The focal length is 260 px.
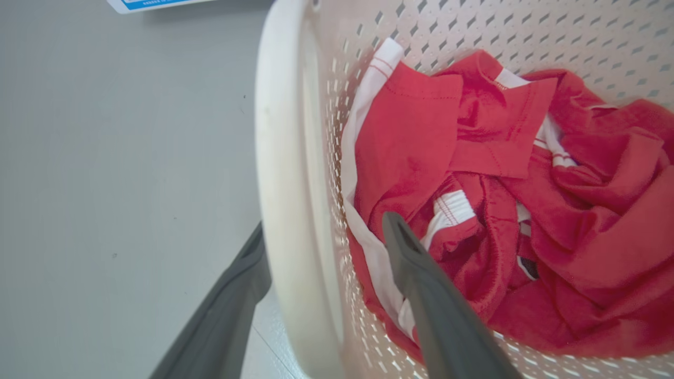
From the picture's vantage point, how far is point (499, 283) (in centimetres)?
15.6

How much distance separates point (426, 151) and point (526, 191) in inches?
2.92

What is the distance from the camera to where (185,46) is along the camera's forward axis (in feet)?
0.73

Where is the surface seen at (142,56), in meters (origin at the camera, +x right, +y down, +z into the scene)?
(-0.174, -0.129, 0.220)

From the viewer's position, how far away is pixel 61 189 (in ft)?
0.65

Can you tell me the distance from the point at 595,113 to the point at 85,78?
41.4 cm

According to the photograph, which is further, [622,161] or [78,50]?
[78,50]

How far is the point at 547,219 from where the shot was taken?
0.16m

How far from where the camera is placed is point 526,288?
175 mm

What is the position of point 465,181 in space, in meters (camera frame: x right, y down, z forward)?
(0.082, -0.012, 0.165)

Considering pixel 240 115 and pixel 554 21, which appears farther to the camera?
pixel 240 115

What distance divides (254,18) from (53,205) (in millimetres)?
233

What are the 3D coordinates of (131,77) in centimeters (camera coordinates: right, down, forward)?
(-18.0, -10.8, 21.6)

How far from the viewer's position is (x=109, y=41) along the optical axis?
220mm

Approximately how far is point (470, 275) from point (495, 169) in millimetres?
69

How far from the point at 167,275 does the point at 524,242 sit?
0.869ft

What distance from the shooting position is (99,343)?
0.598 ft

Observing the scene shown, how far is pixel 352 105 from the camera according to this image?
157mm

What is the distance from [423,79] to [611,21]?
0.12m

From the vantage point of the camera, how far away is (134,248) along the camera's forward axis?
0.642 ft
